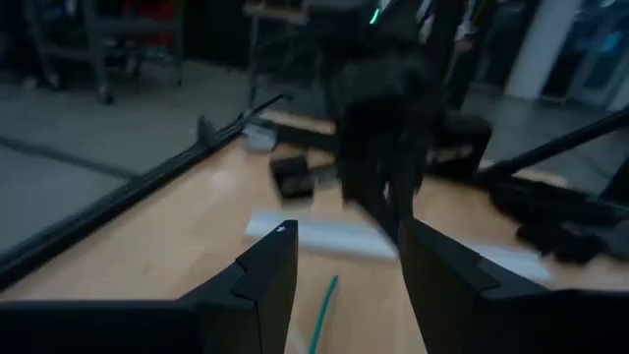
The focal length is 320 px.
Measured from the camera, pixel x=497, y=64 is 182in away.
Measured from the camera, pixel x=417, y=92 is 9in away.
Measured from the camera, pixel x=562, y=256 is 17in away.
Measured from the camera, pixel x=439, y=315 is 3in away.
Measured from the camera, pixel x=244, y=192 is 19in away.
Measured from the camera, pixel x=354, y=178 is 10in away.
